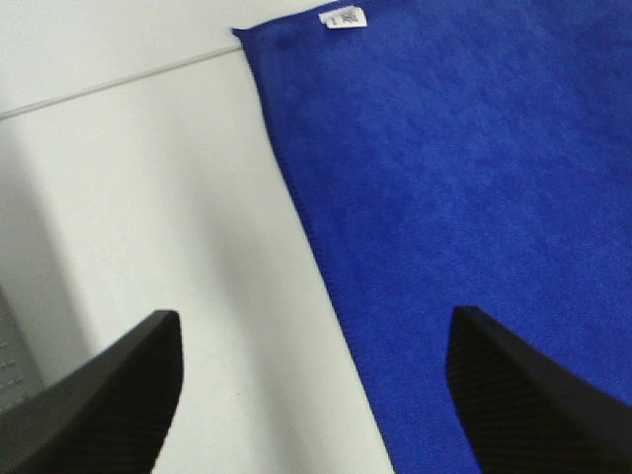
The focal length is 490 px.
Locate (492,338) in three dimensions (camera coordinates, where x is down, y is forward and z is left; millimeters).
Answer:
(25, 99, -36)

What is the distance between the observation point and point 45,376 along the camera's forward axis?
0.307 meters

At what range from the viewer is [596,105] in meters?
0.361

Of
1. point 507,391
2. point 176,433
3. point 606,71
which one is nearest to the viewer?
point 507,391

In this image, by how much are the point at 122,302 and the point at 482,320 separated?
0.878 ft

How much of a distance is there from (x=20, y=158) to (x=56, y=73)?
2.41 inches

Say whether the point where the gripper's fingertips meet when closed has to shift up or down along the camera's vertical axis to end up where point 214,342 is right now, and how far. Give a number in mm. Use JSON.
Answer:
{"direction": "down", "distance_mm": 52}

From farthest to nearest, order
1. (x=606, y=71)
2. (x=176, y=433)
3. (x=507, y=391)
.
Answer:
(x=606, y=71) > (x=176, y=433) > (x=507, y=391)

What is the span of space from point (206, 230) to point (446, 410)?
0.662 ft

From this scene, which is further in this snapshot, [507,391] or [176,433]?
[176,433]

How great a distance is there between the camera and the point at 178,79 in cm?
33.5

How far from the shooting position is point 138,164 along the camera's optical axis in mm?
328

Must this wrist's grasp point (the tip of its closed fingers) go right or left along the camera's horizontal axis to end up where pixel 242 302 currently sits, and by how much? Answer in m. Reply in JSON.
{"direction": "left", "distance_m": 0.048}

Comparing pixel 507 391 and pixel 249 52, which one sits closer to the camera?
pixel 507 391

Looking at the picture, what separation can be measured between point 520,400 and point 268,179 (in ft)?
0.868

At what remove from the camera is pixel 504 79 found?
0.356m

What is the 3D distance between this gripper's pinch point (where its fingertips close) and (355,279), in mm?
214

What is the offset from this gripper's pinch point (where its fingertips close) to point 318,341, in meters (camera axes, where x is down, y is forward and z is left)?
(0.053, 0.208, -0.003)

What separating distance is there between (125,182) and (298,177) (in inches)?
4.53

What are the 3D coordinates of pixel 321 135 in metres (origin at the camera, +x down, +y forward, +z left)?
(-0.056, 0.340, -0.005)

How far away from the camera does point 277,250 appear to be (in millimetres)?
332

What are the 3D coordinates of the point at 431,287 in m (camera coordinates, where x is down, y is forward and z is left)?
(0.050, 0.336, -0.081)

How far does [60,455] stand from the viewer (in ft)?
0.213

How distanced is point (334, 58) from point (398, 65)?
4.6 cm

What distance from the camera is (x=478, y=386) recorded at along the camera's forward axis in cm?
10.3

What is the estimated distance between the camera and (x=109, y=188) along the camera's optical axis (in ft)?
1.065
